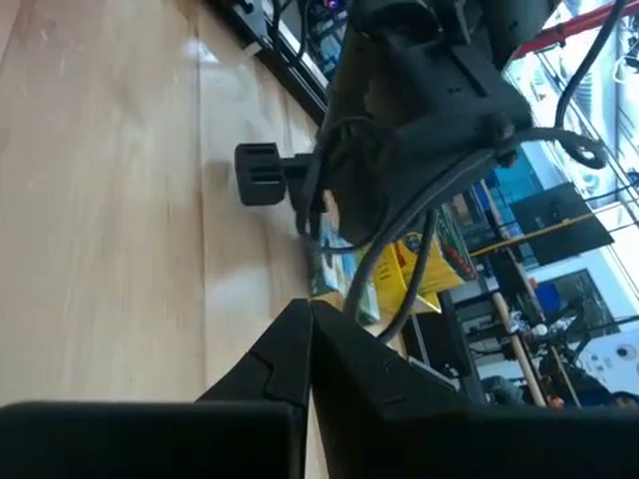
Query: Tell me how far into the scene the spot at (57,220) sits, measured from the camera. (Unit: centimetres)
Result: 18.5 cm.
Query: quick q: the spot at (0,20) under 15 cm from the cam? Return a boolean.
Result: False
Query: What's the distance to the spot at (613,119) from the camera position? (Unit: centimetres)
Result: 411.0 cm.
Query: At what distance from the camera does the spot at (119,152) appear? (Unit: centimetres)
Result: 23.8 cm.
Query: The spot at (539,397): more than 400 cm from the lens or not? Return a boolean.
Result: False
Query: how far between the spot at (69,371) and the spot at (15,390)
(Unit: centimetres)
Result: 2.2 cm.
